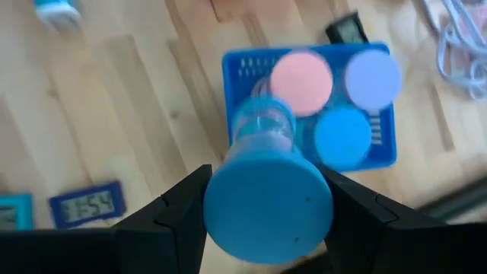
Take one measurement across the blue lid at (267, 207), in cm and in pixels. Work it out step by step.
Actual size: about 4.1 cm
Edges: (204, 211), (332, 204)
Size in the image = sqrt((332 - 204)^2 + (211 - 204)^2) = 128 px
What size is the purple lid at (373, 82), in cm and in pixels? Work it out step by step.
Actual size: about 4.2 cm
Edges: (373, 49), (373, 109)
Size in the image = 109 - 49 = 60 px
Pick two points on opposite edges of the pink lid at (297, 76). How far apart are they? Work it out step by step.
Actual size: about 4.3 cm
Edges: (279, 60), (326, 102)
Size in the image = sqrt((326 - 279)^2 + (102 - 60)^2) = 63 px
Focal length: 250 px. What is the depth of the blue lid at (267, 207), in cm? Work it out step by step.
Distance from the camera = focal length * actual size / size in the image = 250 * 4.1 / 128 = 8.0 cm
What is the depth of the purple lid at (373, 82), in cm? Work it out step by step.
Distance from the camera = focal length * actual size / size in the image = 250 * 4.2 / 60 = 17.5 cm
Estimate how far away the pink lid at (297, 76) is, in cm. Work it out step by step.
Distance from the camera = focal length * actual size / size in the image = 250 * 4.3 / 63 = 17.1 cm
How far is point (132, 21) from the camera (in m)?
0.251
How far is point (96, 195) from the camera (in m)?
0.242
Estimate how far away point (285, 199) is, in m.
0.080
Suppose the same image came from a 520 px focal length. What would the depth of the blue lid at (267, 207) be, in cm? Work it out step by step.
Distance from the camera = focal length * actual size / size in the image = 520 * 4.1 / 128 = 16.7 cm
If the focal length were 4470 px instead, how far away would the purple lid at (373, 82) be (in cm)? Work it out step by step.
Distance from the camera = focal length * actual size / size in the image = 4470 * 4.2 / 60 = 312.9 cm
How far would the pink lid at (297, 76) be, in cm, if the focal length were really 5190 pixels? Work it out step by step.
Distance from the camera = focal length * actual size / size in the image = 5190 * 4.3 / 63 = 354.2 cm
